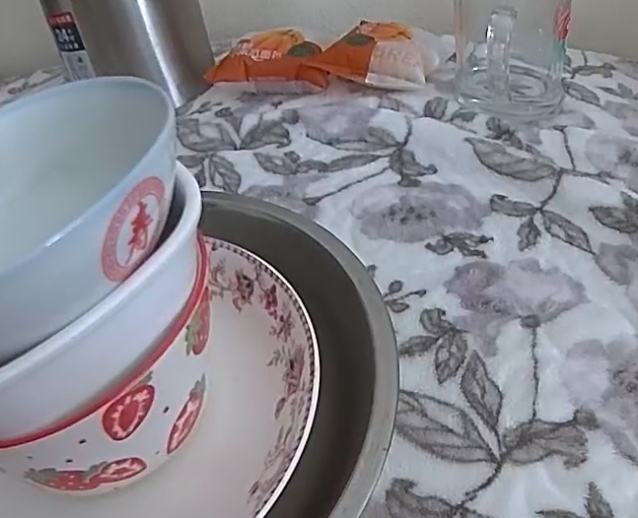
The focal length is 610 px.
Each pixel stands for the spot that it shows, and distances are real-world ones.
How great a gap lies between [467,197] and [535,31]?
13.4cm

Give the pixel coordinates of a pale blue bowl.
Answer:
(5, 231)

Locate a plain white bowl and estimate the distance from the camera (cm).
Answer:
(84, 358), 14.5 cm

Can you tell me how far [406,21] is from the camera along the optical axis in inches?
23.17

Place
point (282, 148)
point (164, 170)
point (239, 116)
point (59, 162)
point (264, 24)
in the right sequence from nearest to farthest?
point (164, 170)
point (59, 162)
point (282, 148)
point (239, 116)
point (264, 24)

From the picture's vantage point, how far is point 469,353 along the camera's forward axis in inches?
10.59

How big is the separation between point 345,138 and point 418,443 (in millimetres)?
236

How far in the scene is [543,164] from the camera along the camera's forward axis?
367 millimetres

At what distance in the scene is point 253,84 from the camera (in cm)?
48.0

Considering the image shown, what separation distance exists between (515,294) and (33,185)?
223 mm

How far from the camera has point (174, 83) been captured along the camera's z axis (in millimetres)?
498

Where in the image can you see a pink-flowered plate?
(260, 479)

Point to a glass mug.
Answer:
[511,34]

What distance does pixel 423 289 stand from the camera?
303 millimetres

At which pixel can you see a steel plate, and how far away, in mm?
(350, 379), 200 mm

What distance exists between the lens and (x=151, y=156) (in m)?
0.142

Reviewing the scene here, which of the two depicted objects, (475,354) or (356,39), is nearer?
(475,354)

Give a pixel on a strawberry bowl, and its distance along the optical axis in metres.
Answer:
[143, 427], 0.173 metres

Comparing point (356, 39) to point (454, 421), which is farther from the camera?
point (356, 39)

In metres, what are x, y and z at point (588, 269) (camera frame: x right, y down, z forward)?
(0.141, -0.001, 0.301)

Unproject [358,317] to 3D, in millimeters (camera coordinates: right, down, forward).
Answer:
(14, 21, 219)

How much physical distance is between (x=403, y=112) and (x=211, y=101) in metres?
0.168

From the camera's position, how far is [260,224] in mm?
270
